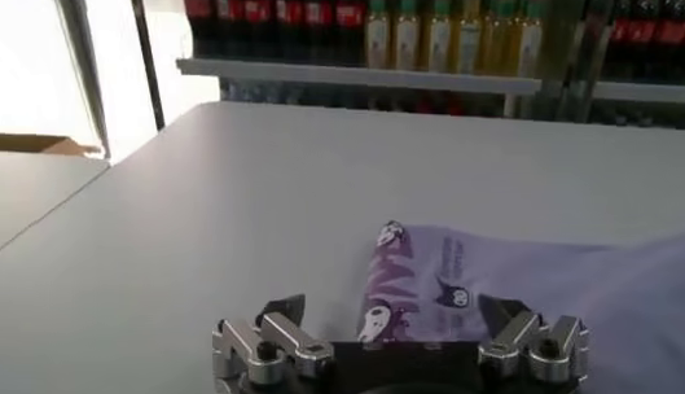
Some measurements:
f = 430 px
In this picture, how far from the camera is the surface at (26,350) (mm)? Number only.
230
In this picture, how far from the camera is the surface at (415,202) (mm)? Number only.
363
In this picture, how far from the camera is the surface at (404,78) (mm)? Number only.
1024
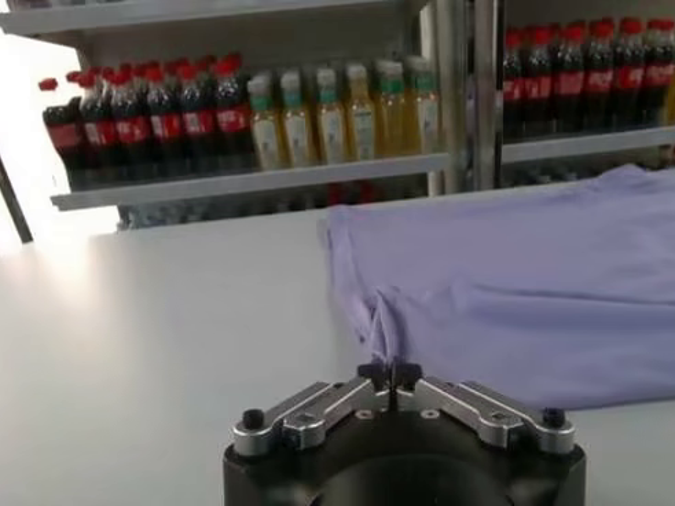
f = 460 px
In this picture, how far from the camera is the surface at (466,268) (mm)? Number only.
359
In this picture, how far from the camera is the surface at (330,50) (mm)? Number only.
1254
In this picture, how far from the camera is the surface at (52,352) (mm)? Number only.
317
